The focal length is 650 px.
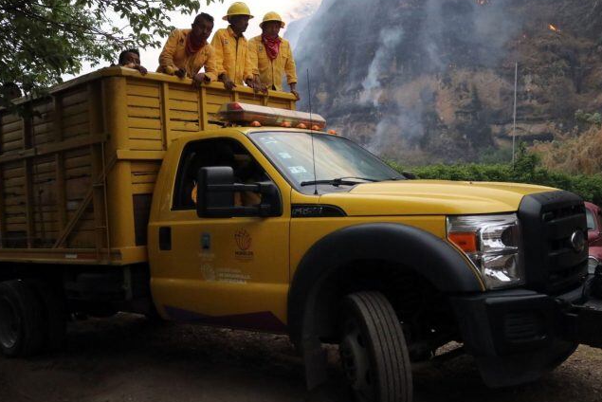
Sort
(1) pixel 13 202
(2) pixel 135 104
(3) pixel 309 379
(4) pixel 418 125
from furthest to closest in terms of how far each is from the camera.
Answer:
(4) pixel 418 125 > (1) pixel 13 202 > (2) pixel 135 104 > (3) pixel 309 379

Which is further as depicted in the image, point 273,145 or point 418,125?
point 418,125

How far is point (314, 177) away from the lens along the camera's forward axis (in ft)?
15.1

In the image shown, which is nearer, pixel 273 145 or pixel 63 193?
pixel 273 145

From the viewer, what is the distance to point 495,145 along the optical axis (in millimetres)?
56139

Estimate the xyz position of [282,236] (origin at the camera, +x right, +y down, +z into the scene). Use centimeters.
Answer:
(-12, 24, 440)

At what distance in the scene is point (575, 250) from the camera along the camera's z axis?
4.15 m

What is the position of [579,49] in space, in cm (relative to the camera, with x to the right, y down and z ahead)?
(2373, -1288, 5509)

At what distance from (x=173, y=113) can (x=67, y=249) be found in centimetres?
151

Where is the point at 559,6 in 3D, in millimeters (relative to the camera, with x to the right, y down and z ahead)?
(22803, -17167, 57077)

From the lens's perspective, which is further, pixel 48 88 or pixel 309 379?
pixel 48 88

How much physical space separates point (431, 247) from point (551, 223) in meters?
0.82

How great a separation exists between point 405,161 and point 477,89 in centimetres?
960

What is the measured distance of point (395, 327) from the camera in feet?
12.8

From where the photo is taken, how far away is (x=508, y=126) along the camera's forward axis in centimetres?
5571

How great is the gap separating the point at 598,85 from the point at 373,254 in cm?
5502

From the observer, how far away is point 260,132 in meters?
4.96

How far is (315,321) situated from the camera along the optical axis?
14.1ft

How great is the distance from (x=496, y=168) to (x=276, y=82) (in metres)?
12.0

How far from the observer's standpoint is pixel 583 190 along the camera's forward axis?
56.8 ft

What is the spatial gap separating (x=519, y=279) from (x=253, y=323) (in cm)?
187

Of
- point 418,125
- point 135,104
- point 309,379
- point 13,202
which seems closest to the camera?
point 309,379

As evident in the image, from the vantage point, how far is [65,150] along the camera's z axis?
575cm
